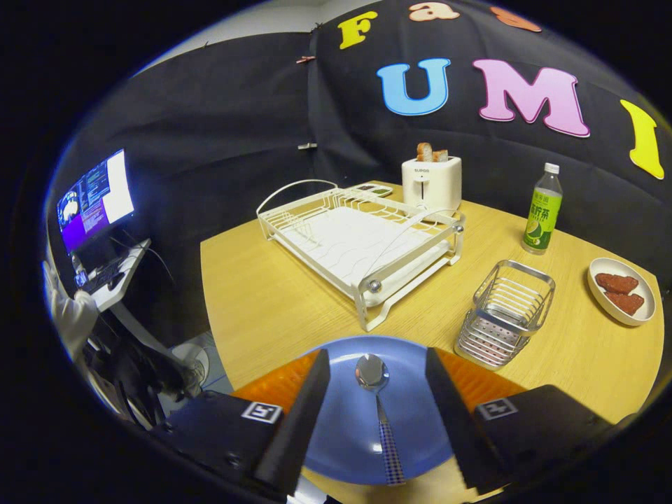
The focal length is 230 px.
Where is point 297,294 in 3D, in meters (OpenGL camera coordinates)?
(-0.066, -0.081, -0.380)

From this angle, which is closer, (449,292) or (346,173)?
(449,292)

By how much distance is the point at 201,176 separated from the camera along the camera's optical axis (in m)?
0.85

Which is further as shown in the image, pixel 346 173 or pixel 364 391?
pixel 346 173

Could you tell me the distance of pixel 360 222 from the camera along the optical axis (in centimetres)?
56.2

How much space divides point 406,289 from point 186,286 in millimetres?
1111

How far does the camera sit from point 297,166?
1.10 m

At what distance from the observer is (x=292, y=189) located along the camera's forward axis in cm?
113.5

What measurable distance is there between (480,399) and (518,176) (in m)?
0.71

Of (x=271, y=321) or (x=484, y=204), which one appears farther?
(x=484, y=204)

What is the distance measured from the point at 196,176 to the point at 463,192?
1086 mm

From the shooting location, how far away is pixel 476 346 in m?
0.18

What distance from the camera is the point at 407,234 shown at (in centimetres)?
47.6

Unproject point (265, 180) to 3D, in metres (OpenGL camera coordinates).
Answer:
(-0.355, 0.392, -1.037)

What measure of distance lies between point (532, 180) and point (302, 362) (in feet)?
2.42

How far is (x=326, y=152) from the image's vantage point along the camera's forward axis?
3.534ft

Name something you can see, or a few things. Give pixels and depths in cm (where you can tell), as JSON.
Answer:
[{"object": "metal spoon", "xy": [376, 398], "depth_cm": 17.9}, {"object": "round blue plate", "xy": [346, 433]}]

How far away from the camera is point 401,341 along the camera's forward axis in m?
0.21
